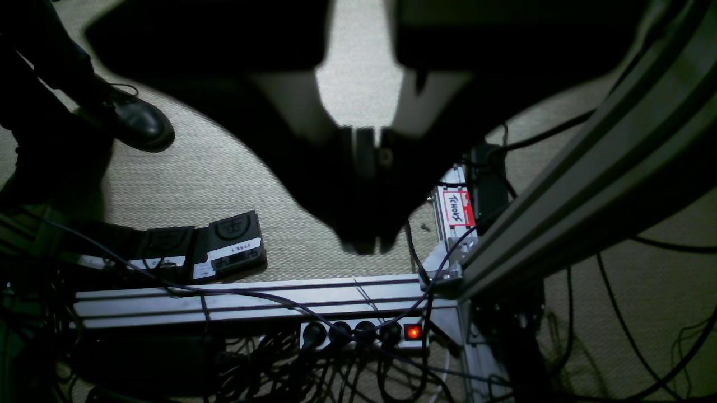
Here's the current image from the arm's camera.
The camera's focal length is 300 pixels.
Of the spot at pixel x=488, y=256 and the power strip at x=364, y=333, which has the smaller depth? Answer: The spot at pixel x=488, y=256.
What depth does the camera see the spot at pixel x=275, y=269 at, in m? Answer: 0.578 metres.
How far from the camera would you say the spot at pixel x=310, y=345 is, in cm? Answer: 48.1 centimetres.
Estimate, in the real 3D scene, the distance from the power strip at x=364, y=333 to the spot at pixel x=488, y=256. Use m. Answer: 0.234 metres.
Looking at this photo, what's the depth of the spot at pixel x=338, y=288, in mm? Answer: 507 millimetres.
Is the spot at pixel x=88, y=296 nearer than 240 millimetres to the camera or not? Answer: No.
